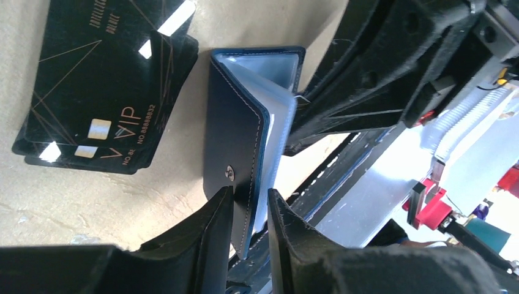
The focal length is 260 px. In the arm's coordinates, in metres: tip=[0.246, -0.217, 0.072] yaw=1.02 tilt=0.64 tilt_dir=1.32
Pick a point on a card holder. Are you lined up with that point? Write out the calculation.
Card holder: pixel (235, 122)
Spot straight below the gripper: (225, 166)
Error right in the image ≈ 0.004 m
Error up in the image ≈ 0.036 m
Image right, in the arm's axes = (cos(yaw), sin(yaw)) = (cos(1.02), sin(1.02)) = (0.523, 0.852)
Image up, in the arm's axes = (-sin(yaw), cos(yaw)) = (-0.852, 0.523)
Move = error right * image right + error up * image up = 0.004 * (0.523, 0.852) + 0.036 * (-0.852, 0.523) = (-0.029, 0.022) m
Target = tip + move = (0.246, -0.217) + (-0.029, 0.022) = (0.217, -0.195) m
Length of the move = sqrt((-0.029)^2 + 0.022^2) = 0.036 m
Lined up (within 0.02 m)? 0.036 >= 0.02, so no
